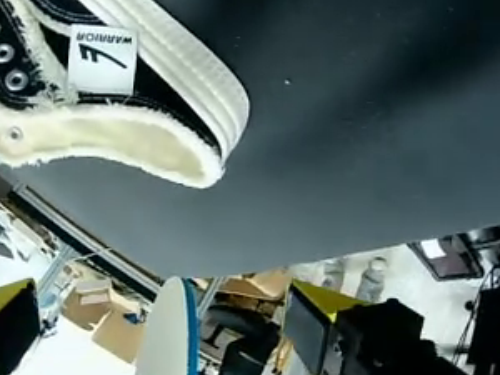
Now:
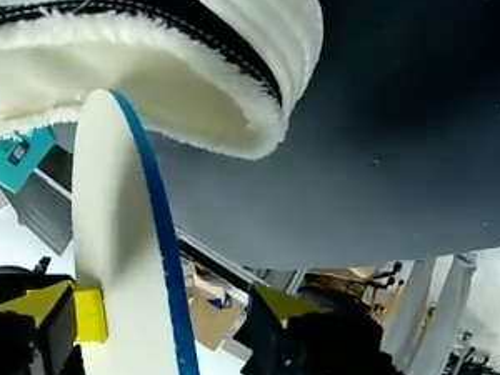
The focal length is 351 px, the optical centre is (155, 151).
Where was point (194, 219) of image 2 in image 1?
[123, 234]
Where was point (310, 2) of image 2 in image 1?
[245, 101]
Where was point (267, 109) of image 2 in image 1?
[214, 161]
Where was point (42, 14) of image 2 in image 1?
[106, 102]
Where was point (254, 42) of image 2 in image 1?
[212, 127]
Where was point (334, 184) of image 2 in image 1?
[247, 206]
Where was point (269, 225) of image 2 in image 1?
[193, 239]
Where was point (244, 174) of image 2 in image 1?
[178, 197]
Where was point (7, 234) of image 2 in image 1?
out of view
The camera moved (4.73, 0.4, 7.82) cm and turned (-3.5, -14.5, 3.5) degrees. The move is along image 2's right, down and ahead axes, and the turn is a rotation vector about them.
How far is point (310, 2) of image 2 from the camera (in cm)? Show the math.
Match in image 1: (245, 101)
Lens distortion: too large to triangulate
Estimated depth ≈ 10.2 cm
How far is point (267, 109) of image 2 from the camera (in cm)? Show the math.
Match in image 1: (214, 161)
Lens distortion: small
Without the rotation = (214, 161) rotated by (3.5, 14.5, -3.5) degrees = (311, 133)
Parallax in x = 311 − 267 = 44 px
Pixels from centre = 311 − 155 = 156 px
Depth = (focal length × move right − pixels from centre × move ahead) / parallax = (351 × 4.73 − 156 × 7.82) / 44 = (1660.23 − 1219.92) / 44 = 440.31 / 44 = 10.0 cm
